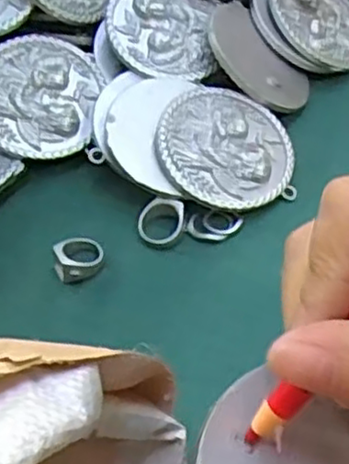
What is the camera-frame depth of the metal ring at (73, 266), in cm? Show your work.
Edges: (53, 254), (104, 254)
Real size across the line of sight ≈ 2.5 cm
Size in pixels = 104 − 53 = 51 px
Focal length ≈ 700 px
Distance from the camera = focal length × real size ÷ size in pixels = 700 × 2.5 ÷ 51 = 34.3 cm
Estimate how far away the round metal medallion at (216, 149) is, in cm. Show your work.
Edges: (155, 150), (294, 150)
Real size across the line of sight ≈ 7.4 cm
Size in pixels = 294 − 155 = 139 px
Distance from the camera = focal length × real size ÷ size in pixels = 700 × 7.4 ÷ 139 = 37.3 cm
